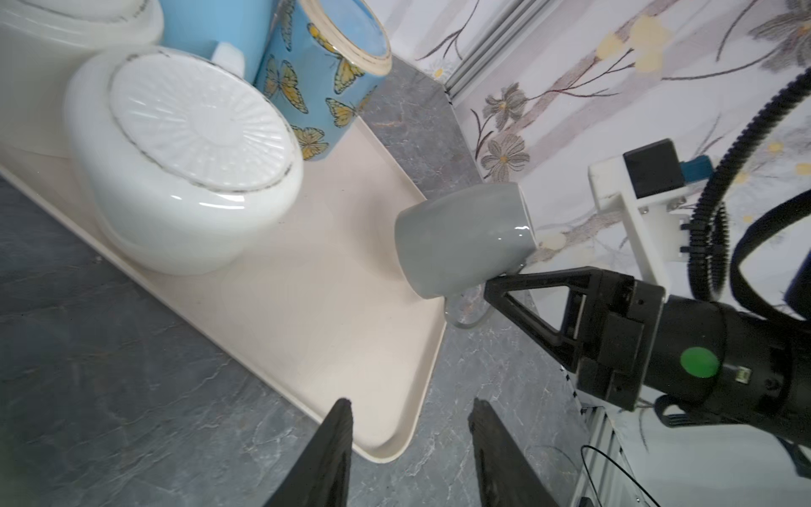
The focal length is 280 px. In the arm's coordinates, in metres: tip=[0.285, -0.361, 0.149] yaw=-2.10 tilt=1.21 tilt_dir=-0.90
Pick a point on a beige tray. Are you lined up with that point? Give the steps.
Beige tray: pixel (314, 310)
Spot straight below the gripper: (262, 432)
Error right in the picture ~ 0.017 m
Error up in the picture ~ 0.078 m
Picture right, in the arm's axes = (cos(yaw), sin(yaw)) = (cos(-2.10), sin(-2.10)) = (-0.505, -0.863)
Picture up, in the arm's axes = (-sin(yaw), cos(yaw)) = (0.863, -0.505)
Move = error right * picture right + error up * picture up = 0.017 * (-0.505, -0.863) + 0.078 * (0.863, -0.505) = (0.059, -0.054) m
Target = tip + move = (0.285, -0.361) + (0.059, -0.054) = (0.344, -0.415) m
Length of the move = sqrt(0.059**2 + (-0.054)**2) = 0.080 m
Lined up (within 0.02 m)? 0.080 >= 0.02, so no
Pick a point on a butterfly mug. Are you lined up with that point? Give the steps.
Butterfly mug: pixel (325, 66)
Spot straight below the gripper: (262, 432)
Error right in the picture ~ -0.050 m, ignoring height (the point only appears right of the landing spot because of the viewpoint)
Error up in the picture ~ 0.202 m
Picture right, in the arm's axes = (cos(yaw), sin(yaw)) = (cos(-2.10), sin(-2.10)) = (-0.505, -0.863)
Picture up, in the arm's axes = (-sin(yaw), cos(yaw)) = (0.863, -0.505)
Move = error right * picture right + error up * picture up = -0.050 * (-0.505, -0.863) + 0.202 * (0.863, -0.505) = (0.200, -0.059) m
Target = tip + move = (0.285, -0.361) + (0.200, -0.059) = (0.485, -0.420) m
Length of the move = sqrt(0.200**2 + (-0.059)**2) = 0.209 m
Lined up (within 0.02 m)? 0.209 >= 0.02, so no
